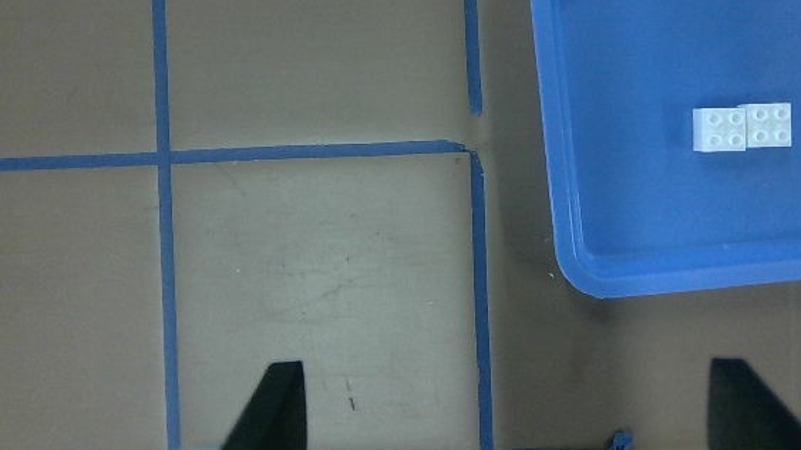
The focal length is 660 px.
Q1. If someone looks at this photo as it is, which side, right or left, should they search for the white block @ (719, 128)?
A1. Right

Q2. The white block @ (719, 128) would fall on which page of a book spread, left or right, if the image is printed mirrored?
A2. Left

